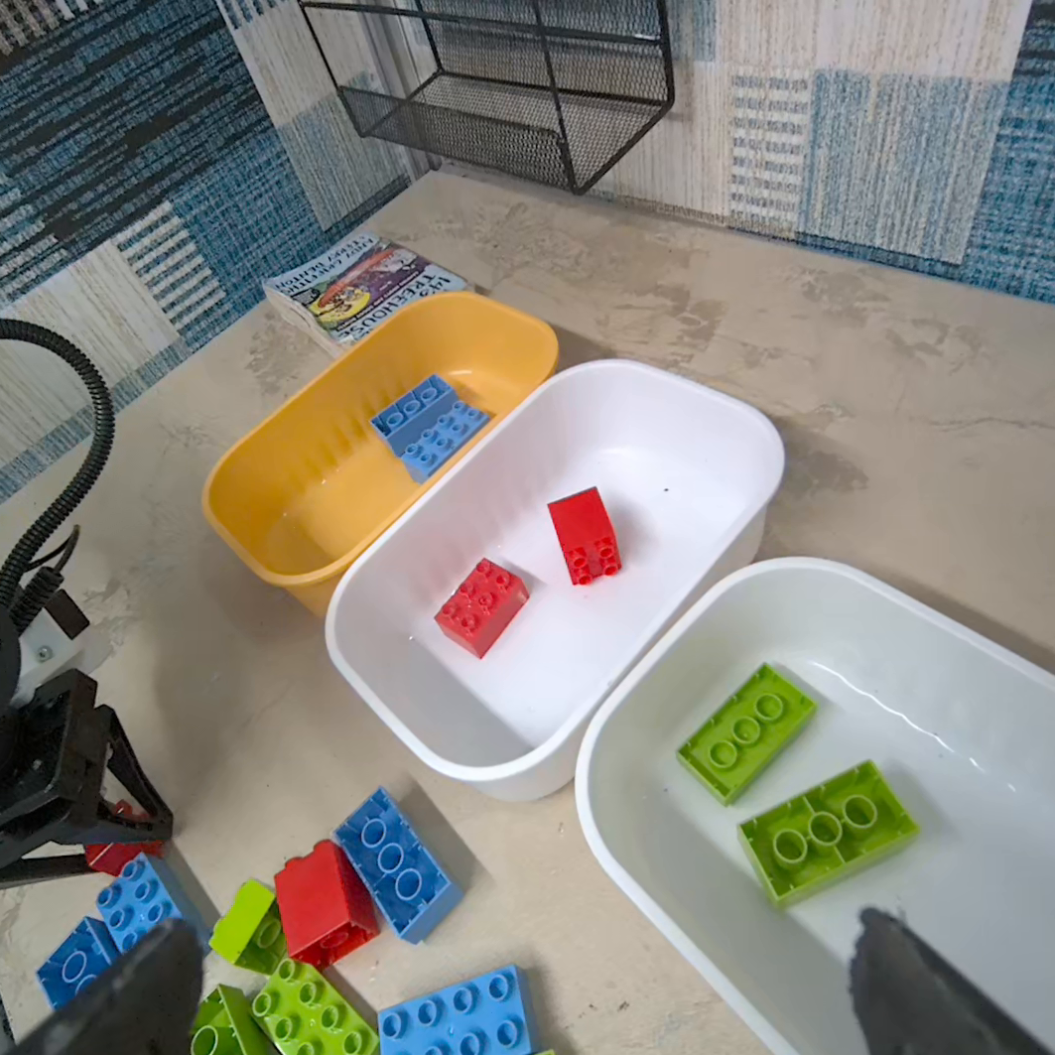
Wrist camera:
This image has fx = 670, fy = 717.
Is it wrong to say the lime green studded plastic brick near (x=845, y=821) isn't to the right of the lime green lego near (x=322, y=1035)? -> yes
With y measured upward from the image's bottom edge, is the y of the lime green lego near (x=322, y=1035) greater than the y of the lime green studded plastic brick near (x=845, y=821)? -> no
